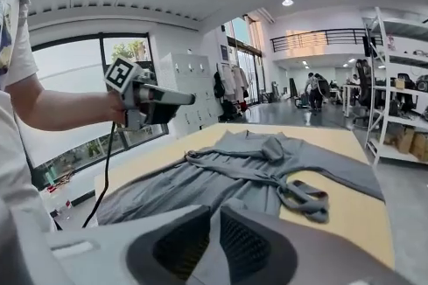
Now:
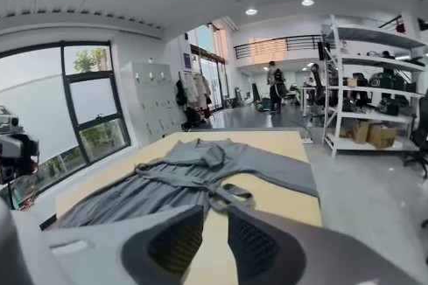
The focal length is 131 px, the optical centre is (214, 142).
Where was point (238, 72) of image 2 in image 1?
[275, 65]
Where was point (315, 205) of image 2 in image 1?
[383, 210]
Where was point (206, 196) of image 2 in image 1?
[276, 191]
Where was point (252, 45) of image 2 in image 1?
[290, 38]
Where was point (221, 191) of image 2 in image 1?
[292, 188]
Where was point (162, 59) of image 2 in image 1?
[200, 51]
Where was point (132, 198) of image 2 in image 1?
[186, 187]
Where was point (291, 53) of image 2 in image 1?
[331, 47]
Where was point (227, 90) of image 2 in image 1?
[263, 84]
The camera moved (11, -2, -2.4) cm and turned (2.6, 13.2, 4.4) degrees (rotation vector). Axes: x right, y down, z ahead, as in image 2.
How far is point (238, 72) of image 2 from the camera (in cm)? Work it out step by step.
Same point in image 1: (275, 65)
Lens distortion: too large to triangulate
Depth by eye ≈ 685.6 cm
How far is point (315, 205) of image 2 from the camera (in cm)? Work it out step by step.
Same point in image 1: (383, 210)
Lens distortion: too large to triangulate
Depth by eye ≈ 25.6 cm
